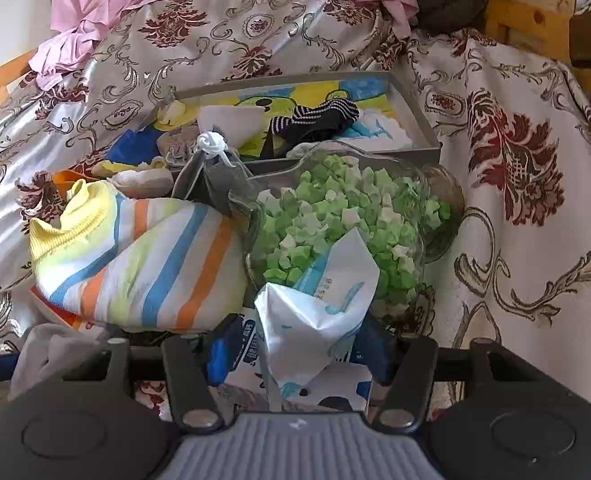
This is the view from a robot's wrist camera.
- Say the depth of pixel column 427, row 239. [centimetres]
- 21.6 cm or so.
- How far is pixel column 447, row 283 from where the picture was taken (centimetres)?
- Approximately 18.8 cm.
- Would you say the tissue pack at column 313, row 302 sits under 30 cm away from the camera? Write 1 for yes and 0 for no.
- 1
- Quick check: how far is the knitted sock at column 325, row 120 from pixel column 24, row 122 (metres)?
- Somewhere around 0.500 m.
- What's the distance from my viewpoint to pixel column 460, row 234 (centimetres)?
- Around 20.6 cm.
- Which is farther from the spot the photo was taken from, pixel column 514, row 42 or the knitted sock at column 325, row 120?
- My answer is pixel column 514, row 42.
